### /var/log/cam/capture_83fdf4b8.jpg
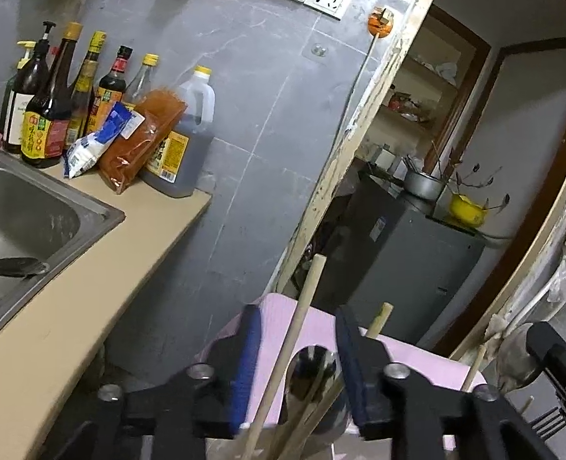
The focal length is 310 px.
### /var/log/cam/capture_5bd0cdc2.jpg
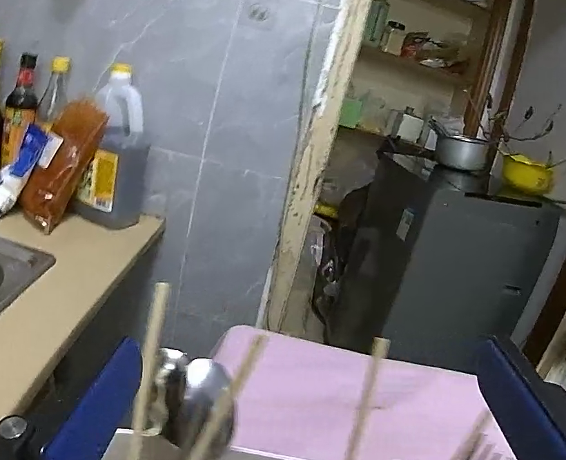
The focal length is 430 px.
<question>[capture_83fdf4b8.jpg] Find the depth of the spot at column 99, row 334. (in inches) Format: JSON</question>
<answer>{"answer_in": 9.4}</answer>
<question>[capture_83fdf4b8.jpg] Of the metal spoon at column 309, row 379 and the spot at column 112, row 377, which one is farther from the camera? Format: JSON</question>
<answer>{"answer": "spot at column 112, row 377"}</answer>
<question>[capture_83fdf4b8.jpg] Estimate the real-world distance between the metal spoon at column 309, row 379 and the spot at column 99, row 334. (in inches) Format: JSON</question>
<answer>{"answer_in": 8.7}</answer>
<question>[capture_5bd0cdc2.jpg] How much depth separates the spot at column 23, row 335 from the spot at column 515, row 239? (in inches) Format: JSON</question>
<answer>{"answer_in": 30.4}</answer>
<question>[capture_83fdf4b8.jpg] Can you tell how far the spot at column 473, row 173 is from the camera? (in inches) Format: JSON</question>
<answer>{"answer_in": 56.0}</answer>
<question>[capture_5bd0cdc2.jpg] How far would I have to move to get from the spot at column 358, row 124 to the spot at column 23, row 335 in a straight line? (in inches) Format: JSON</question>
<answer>{"answer_in": 69.2}</answer>
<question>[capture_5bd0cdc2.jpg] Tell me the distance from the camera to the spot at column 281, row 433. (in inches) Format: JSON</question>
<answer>{"answer_in": 13.5}</answer>
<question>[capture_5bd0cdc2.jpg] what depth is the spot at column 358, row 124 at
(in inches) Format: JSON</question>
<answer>{"answer_in": 74.8}</answer>
